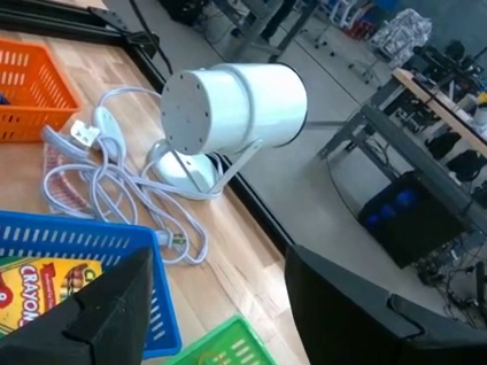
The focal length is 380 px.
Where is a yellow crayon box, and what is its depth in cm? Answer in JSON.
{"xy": [18, 285], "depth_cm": 26.4}
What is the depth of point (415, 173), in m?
2.35
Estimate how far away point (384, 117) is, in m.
2.60
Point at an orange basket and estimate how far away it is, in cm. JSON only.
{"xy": [8, 67], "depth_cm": 42.0}
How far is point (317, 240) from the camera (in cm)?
220.7
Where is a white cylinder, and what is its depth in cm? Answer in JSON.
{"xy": [233, 103], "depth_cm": 38.6}
